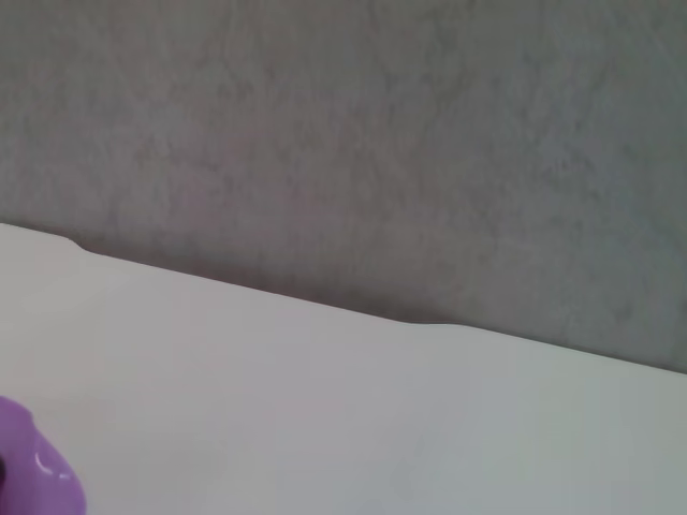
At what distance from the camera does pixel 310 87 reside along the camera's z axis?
0.552 metres

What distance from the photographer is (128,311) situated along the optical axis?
522 millimetres

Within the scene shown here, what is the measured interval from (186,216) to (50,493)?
16.13 inches

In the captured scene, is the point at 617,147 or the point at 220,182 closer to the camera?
the point at 617,147

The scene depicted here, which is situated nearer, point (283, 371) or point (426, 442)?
point (426, 442)

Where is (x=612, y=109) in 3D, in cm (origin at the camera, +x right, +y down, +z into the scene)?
(19.1, -10.9, 48.0)

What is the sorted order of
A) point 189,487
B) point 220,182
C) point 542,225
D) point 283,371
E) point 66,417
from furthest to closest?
point 220,182, point 542,225, point 283,371, point 66,417, point 189,487

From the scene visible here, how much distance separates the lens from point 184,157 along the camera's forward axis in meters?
0.613

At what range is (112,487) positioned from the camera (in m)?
0.318

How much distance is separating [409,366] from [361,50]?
25.5 centimetres

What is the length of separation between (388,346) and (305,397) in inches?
4.41

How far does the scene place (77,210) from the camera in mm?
671

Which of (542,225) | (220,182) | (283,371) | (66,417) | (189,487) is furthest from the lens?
(220,182)

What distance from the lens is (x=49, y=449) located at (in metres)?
0.258

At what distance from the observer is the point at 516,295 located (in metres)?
0.552

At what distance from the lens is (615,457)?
0.399 m

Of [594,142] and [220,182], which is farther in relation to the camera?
[220,182]

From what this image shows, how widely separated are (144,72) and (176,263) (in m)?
0.184

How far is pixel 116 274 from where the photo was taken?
23.65 inches

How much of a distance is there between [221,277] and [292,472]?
1.071ft

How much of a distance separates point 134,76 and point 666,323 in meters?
0.505

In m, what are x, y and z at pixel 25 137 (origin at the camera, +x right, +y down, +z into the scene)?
(-0.328, -0.122, 0.662)

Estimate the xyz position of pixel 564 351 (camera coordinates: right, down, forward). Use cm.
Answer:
(17.9, 7.8, 54.8)
